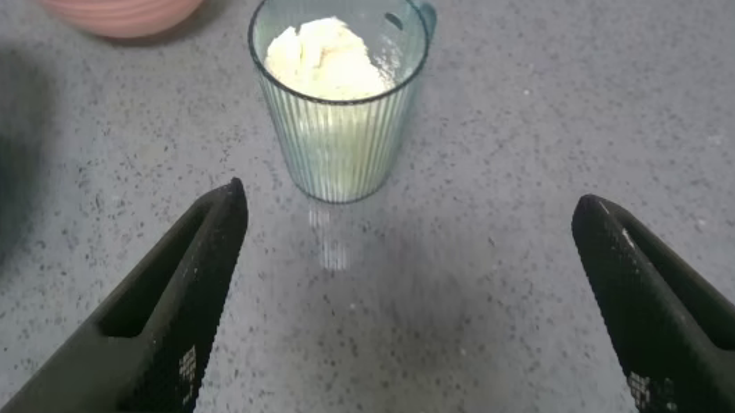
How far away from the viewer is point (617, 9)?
396mm

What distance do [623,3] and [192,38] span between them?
36.8 centimetres

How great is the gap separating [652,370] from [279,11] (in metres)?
0.22

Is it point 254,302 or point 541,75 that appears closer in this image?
point 254,302

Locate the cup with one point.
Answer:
(335, 95)

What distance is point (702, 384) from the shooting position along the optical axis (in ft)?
0.23

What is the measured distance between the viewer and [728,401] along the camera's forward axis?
0.214 ft

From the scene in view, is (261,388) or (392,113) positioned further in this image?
(261,388)

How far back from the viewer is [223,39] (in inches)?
13.84

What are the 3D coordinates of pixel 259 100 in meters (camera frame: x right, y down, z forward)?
(-0.077, -0.075, 0.326)

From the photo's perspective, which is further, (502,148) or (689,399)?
(502,148)

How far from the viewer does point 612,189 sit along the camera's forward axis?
310mm

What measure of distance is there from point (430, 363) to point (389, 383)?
0.03 m

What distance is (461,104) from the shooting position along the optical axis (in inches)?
13.23

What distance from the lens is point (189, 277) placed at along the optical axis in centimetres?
8.6

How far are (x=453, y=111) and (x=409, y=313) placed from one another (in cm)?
15.4

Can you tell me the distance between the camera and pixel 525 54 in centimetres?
36.4

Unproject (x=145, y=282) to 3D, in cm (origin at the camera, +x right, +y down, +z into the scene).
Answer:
(-4.2, 1.4, 8.5)
